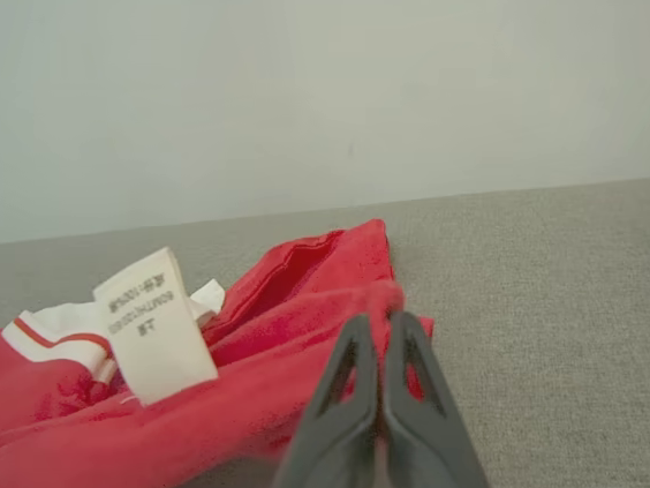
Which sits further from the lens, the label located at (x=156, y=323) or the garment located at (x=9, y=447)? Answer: garment
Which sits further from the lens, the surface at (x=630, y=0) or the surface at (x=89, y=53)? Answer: surface at (x=89, y=53)
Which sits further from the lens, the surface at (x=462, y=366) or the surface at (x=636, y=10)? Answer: surface at (x=636, y=10)
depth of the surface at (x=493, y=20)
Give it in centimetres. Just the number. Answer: 53.7
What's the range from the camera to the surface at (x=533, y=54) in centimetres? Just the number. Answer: 53.7
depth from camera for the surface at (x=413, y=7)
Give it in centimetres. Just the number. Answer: 55.2
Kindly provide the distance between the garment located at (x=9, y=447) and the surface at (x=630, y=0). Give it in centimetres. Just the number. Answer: 56.1
